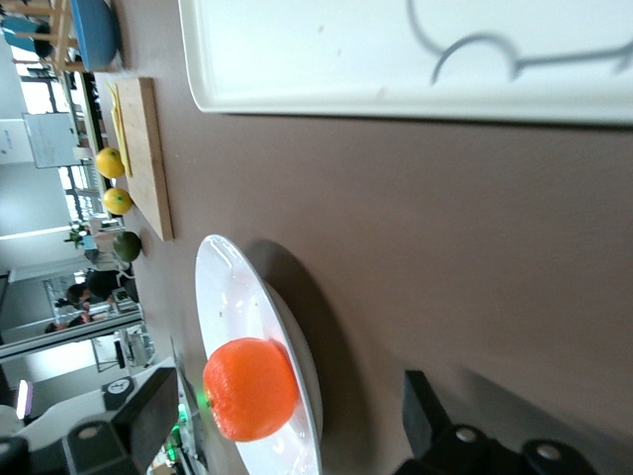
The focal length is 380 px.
**Question:** If I'm looking through this camera, how far away is the spot at pixel (485,82)?
1. 8 centimetres
2. 12 centimetres
3. 18 centimetres
**Answer:** 2. 12 centimetres

**Question:** Which sits further from the lens, the spot at pixel (347,391) or the spot at pixel (81,426)?
1. the spot at pixel (347,391)
2. the spot at pixel (81,426)
**Answer:** 1. the spot at pixel (347,391)

**Question:** Work out whether the spot at pixel (265,173) or the spot at pixel (222,446) is the more distant one.
1. the spot at pixel (222,446)
2. the spot at pixel (265,173)
**Answer:** 1. the spot at pixel (222,446)

**Question:** Let me know the depth of the spot at pixel (358,214).
1. 31 centimetres
2. 19 centimetres
**Answer:** 2. 19 centimetres

**Question:** From where this photo was taken, how far away is the spot at pixel (468,430)?
1. 7 centimetres
2. 10 centimetres
3. 15 centimetres
**Answer:** 2. 10 centimetres

**Question:** Find the real distance, not the image one, between the spot at pixel (81,426) and the spot at pixel (358,214).
1. 28 centimetres
2. 14 centimetres
**Answer:** 2. 14 centimetres

